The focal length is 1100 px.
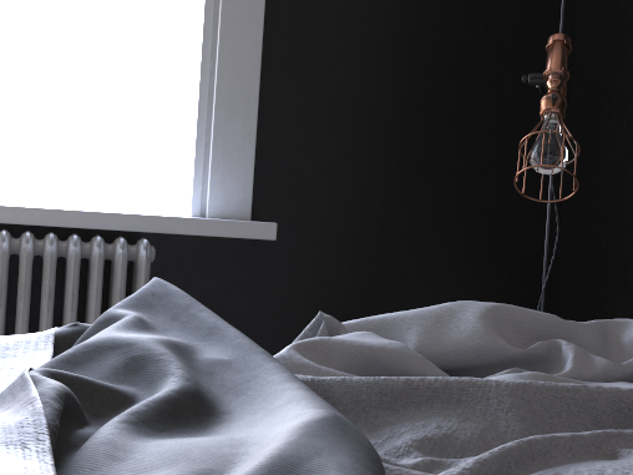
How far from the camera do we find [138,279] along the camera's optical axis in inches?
160

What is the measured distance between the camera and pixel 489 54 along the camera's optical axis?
478cm

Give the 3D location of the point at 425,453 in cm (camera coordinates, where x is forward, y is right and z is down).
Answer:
(135, 13, 26)

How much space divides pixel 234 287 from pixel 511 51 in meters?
1.56

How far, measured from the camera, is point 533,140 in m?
4.85

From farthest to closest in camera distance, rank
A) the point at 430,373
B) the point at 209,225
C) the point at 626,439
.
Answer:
1. the point at 209,225
2. the point at 430,373
3. the point at 626,439

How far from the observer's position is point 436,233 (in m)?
4.75

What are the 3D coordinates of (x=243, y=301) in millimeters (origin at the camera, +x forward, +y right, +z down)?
(4556, -302, 262)

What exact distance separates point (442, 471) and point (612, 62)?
3.60 meters

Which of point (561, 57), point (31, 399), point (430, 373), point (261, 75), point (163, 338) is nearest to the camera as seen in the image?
point (31, 399)

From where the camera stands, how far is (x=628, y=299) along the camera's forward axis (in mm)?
4332

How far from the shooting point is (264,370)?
4.61 ft

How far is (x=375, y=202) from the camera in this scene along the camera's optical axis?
4682 mm

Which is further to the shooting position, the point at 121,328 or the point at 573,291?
the point at 573,291

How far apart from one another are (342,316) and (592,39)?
1.56 metres

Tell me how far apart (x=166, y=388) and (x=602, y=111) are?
3682 mm

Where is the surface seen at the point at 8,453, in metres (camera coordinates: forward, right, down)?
(0.94, -0.27, 0.19)

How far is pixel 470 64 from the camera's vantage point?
188 inches

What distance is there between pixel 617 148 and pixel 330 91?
1.16 meters

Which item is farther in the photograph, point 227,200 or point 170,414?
point 227,200

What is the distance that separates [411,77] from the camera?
4.71 meters

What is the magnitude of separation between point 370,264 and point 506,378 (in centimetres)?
308

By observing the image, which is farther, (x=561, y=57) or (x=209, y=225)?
(x=209, y=225)
